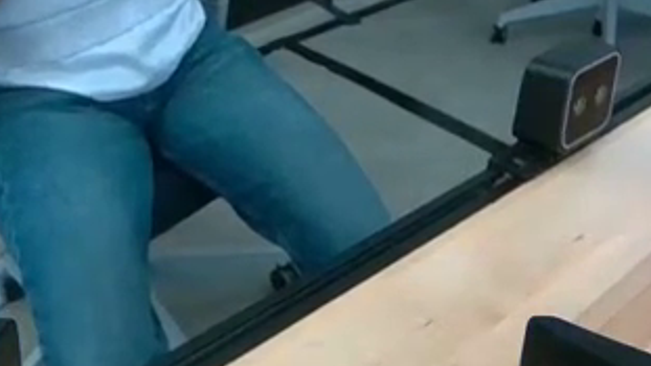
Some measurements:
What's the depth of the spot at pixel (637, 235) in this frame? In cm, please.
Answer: 33.7 cm
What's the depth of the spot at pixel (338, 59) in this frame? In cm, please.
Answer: 226.8 cm
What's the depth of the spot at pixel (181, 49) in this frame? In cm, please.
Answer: 67.0 cm
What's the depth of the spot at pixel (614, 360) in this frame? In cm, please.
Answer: 9.1 cm
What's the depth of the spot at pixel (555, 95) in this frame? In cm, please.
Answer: 36.2 cm
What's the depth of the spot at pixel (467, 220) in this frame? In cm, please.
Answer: 34.6 cm
